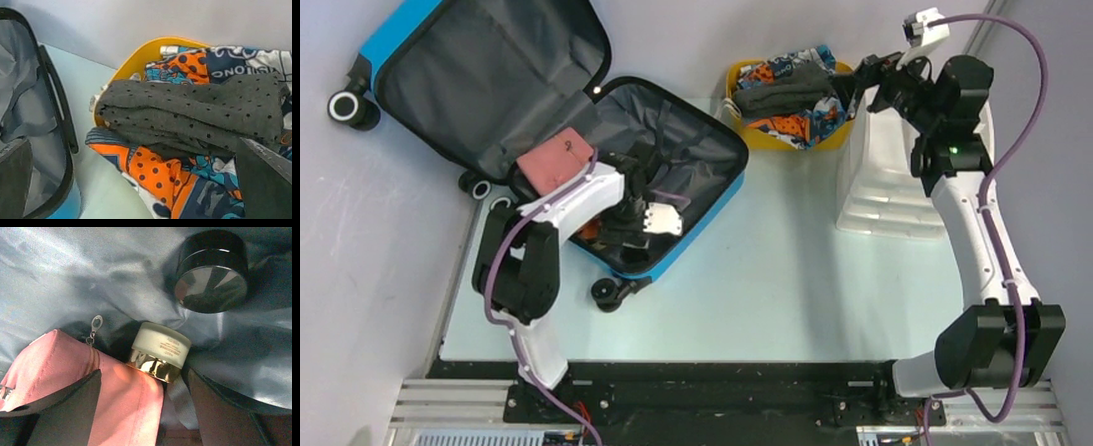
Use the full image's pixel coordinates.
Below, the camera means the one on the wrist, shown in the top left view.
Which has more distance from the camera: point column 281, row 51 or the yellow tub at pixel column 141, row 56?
yellow tub at pixel column 141, row 56
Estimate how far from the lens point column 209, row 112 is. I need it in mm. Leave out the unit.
408
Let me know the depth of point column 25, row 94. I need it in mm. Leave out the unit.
608
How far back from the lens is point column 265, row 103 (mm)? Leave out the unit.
410
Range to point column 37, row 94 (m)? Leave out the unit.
0.595
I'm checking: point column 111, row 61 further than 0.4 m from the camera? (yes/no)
Yes
